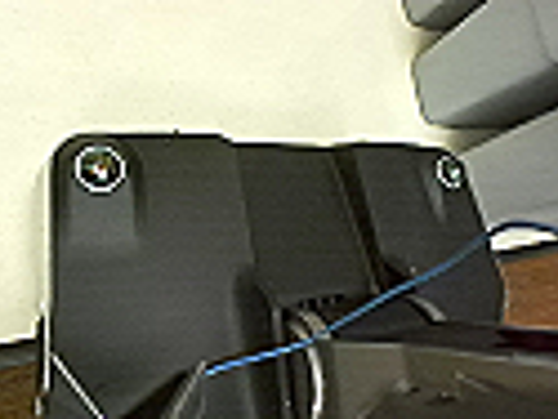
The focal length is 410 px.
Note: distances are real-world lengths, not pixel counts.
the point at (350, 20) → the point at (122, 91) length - 25 inches
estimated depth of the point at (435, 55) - 42 inches
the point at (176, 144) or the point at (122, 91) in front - the point at (176, 144)
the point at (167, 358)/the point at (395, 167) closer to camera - the point at (167, 358)
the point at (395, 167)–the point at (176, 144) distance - 13 inches
